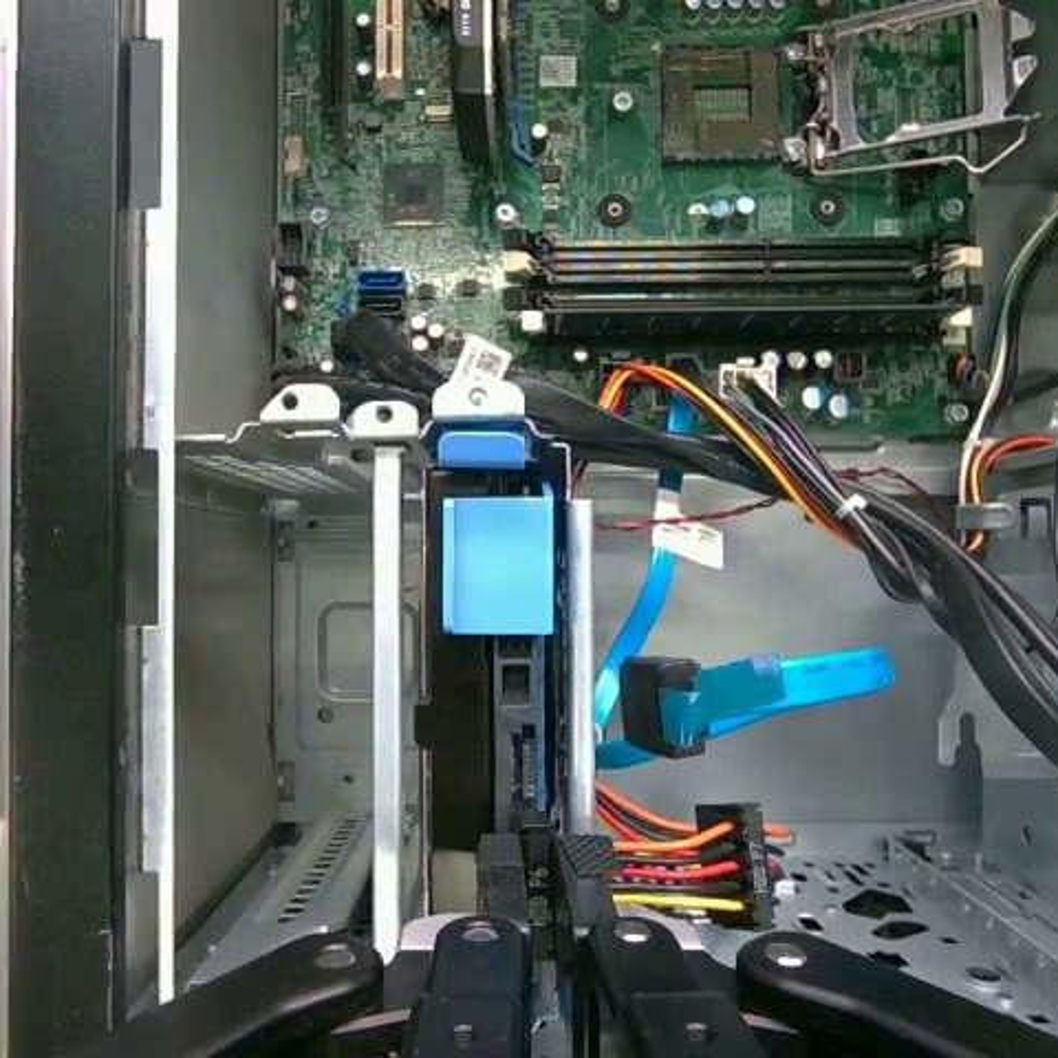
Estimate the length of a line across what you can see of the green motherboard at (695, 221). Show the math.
True span: about 24.2 cm
Edges: (283, 221), (968, 221)
Apparent span = 968 - 283 = 685 px
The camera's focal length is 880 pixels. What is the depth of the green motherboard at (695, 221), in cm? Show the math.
Depth = focal length * true span / apparent span = 880 * 24.2 / 685 = 31.1 cm
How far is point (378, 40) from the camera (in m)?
0.298
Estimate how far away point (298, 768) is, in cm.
31.9
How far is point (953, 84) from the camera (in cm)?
30.4
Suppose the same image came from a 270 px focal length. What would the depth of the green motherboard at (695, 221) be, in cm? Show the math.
Depth = focal length * true span / apparent span = 270 * 24.2 / 685 = 9.5 cm
